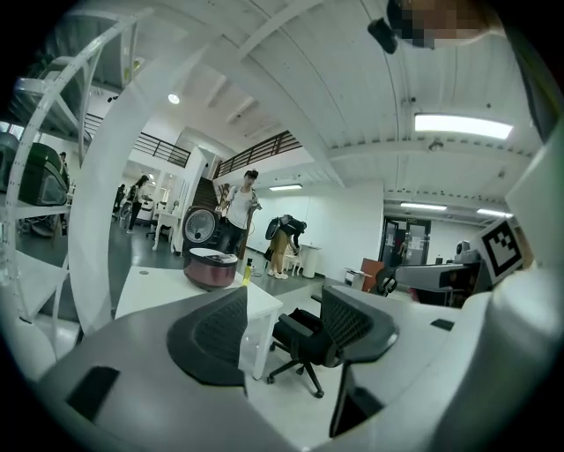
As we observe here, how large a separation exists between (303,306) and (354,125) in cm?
296.1

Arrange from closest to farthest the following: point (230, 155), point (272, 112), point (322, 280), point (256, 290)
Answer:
point (256, 290) → point (272, 112) → point (322, 280) → point (230, 155)

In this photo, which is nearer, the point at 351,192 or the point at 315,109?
the point at 315,109

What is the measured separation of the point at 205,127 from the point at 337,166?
600.5cm

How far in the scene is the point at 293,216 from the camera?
401.5cm

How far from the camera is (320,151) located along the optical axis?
6.546 ft

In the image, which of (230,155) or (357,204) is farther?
(230,155)

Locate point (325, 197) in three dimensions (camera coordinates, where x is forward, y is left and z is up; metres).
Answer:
(3.521, -1.111, 0.760)

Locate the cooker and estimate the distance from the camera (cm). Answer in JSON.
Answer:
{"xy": [211, 266], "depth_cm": 61.1}

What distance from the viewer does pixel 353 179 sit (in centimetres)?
308.8

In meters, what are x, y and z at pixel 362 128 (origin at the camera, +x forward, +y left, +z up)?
(1.535, -1.139, 1.422)

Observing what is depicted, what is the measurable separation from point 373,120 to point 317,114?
2.546ft

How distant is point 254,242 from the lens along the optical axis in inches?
188.52

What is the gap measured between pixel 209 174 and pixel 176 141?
211.1 cm

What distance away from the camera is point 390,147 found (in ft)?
5.093

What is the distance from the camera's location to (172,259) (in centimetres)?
198.9

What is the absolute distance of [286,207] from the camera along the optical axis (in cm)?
424.6

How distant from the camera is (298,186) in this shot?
11.393 feet
